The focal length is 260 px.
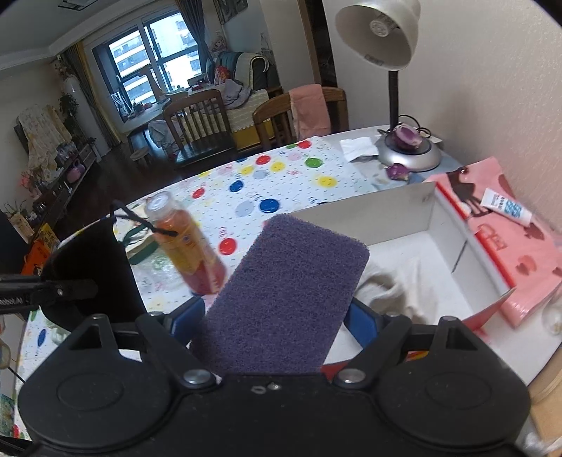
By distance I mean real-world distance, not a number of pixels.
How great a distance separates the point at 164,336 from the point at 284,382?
0.043 meters

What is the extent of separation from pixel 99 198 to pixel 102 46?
3027mm

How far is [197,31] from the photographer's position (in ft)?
10.511

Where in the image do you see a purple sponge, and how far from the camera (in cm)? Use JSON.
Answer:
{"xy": [284, 295], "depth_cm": 13.2}

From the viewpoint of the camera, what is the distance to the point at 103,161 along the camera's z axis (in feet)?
11.476

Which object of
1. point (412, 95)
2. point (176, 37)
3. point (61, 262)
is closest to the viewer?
point (61, 262)

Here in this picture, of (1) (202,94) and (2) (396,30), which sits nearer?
(2) (396,30)

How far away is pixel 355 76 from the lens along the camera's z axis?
847mm

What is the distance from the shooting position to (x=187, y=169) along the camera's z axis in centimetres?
149.3

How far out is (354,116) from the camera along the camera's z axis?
3.347 ft

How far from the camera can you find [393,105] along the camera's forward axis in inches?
20.28

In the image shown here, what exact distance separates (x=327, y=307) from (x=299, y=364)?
0.032 meters

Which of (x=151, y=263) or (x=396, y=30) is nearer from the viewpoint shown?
(x=396, y=30)

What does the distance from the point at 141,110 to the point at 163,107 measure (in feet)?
2.039

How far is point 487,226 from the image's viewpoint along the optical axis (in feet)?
1.158

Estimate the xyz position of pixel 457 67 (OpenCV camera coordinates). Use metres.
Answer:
(0.428, -0.404, 0.404)

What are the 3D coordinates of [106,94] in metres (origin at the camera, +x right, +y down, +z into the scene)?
(-2.985, -2.539, 3.372)

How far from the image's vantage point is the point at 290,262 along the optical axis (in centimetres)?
14.2
